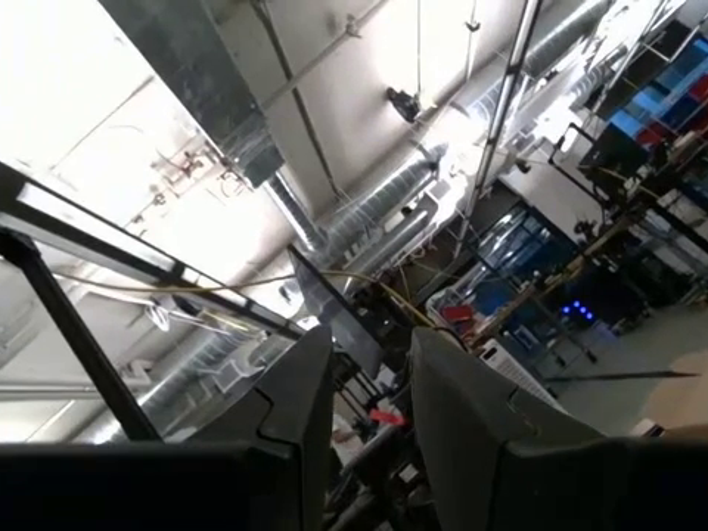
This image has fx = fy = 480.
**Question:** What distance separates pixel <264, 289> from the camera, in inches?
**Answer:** 183.0 inches.

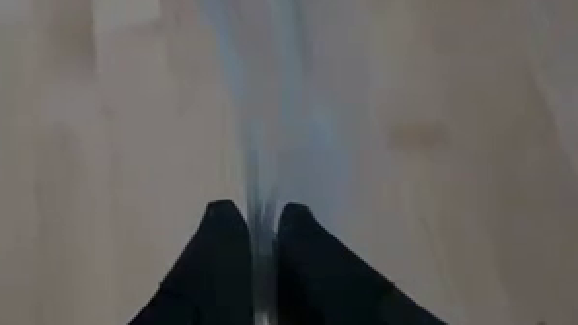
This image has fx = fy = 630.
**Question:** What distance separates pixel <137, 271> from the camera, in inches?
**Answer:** 12.2 inches.

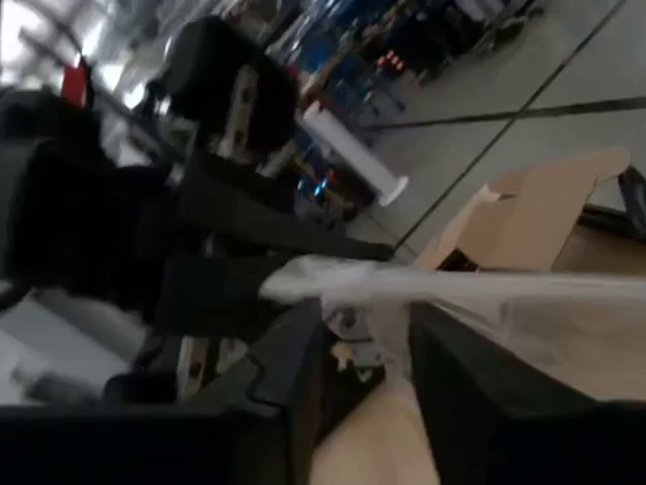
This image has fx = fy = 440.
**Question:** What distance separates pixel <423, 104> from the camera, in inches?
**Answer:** 161.8 inches.

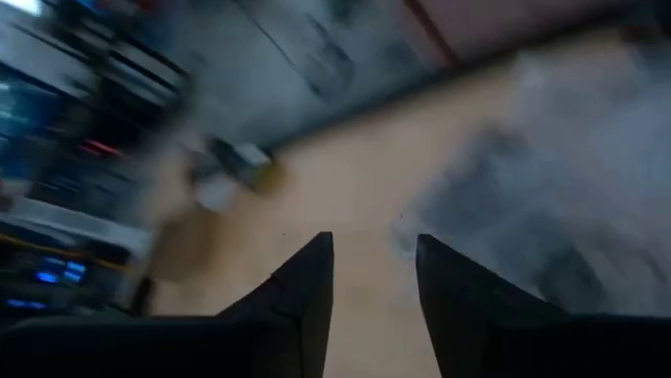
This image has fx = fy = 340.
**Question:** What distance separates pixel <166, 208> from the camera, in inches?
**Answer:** 23.4 inches.

